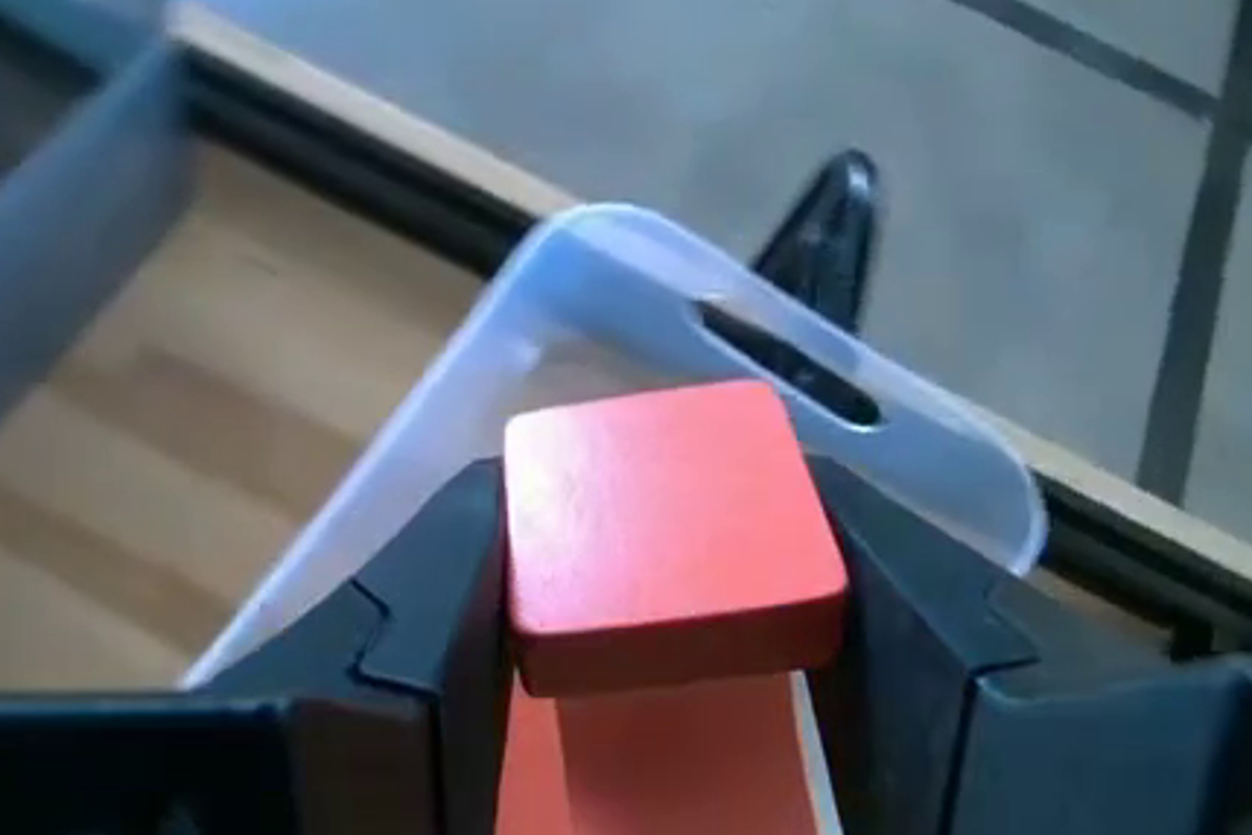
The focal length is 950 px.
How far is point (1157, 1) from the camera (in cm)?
155.9
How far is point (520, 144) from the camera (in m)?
1.087
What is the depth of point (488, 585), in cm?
8.2
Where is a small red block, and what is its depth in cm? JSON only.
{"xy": [678, 582], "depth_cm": 8.5}
